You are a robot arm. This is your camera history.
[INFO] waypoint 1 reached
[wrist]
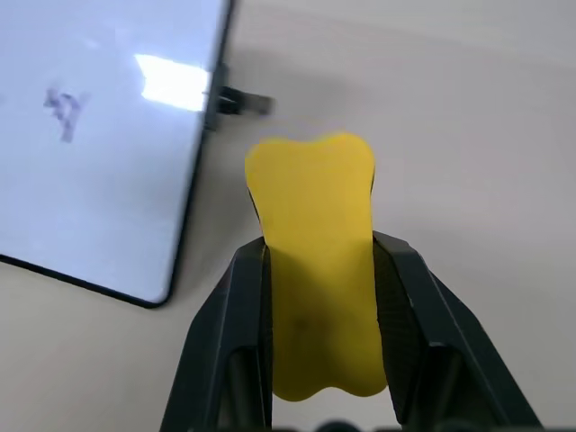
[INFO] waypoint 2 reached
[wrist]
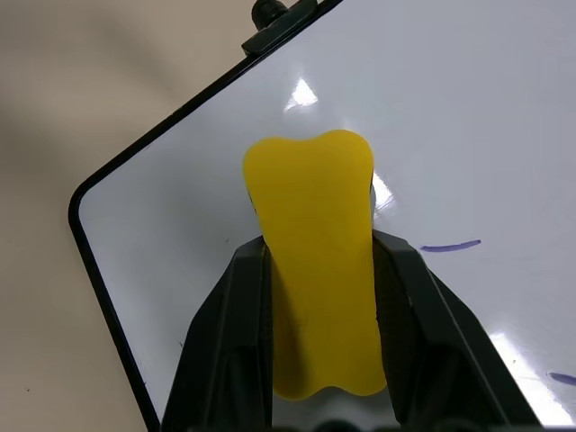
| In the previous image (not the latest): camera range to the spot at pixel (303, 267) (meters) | 0.090 |
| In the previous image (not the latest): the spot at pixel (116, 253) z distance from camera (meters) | 0.206 |
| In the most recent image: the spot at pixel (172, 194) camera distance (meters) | 0.123 |
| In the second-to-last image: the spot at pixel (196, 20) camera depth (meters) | 0.181 |
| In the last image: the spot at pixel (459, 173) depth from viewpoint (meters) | 0.103 |
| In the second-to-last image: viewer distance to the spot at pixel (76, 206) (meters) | 0.205 |
